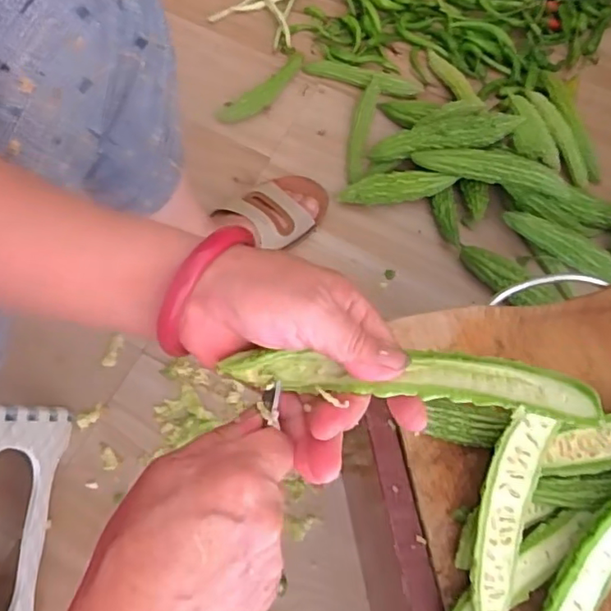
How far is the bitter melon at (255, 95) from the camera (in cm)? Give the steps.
Endpoints: (218, 120), (301, 56)
Physical size ≈ 15.3 cm
Size in the image = sqrt((301 - 218)^2 + (120 - 56)^2) = 105 px
Focal length ≈ 570 px
Depth = focal length * physical size / size in the image = 570 * 15.3 / 105 = 83.1 cm
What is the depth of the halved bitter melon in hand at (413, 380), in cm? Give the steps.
Endpoints: (226, 358), (598, 397)
Physical size ≈ 17.5 cm
Size in the image = sqrt((598 - 226)^2 + (397 - 358)^2) = 374 px
Depth = focal length * physical size / size in the image = 570 * 17.5 / 374 = 26.7 cm
